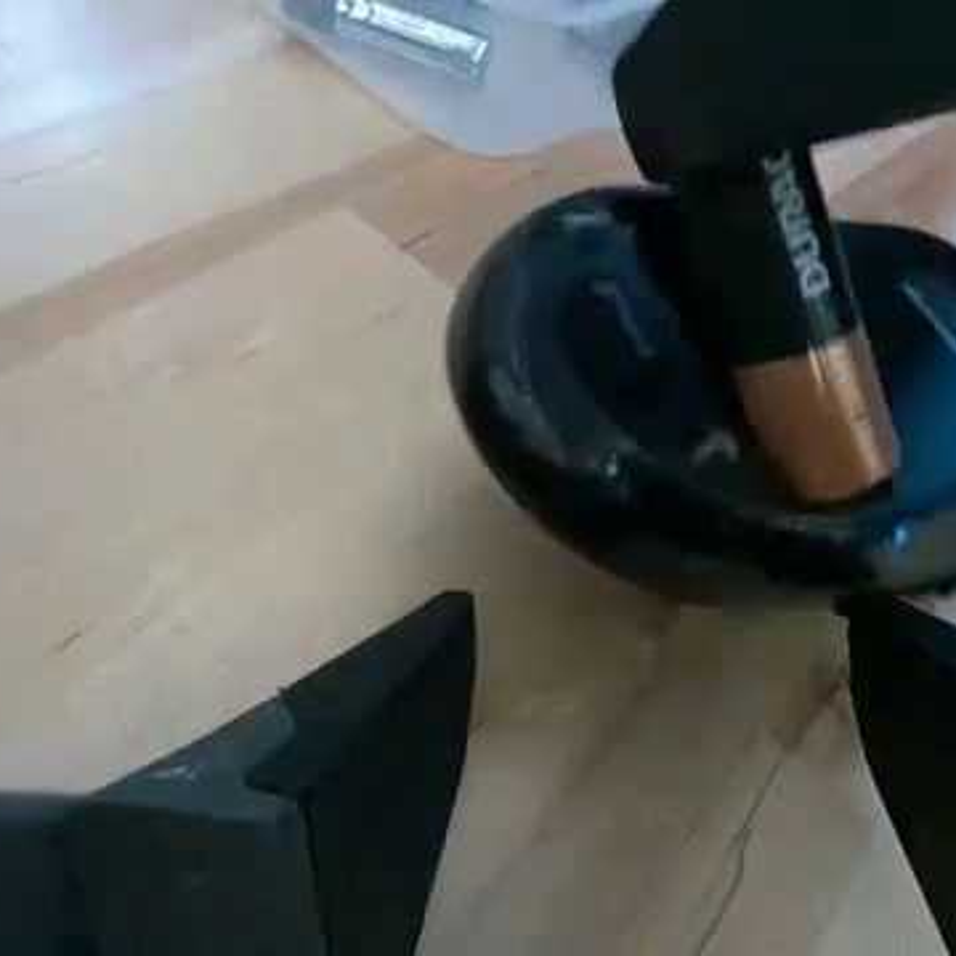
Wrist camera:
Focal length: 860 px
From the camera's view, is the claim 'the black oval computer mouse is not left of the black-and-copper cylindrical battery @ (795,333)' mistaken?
Yes.
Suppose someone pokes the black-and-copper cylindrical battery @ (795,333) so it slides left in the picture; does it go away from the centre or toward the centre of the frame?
Toward the centre.
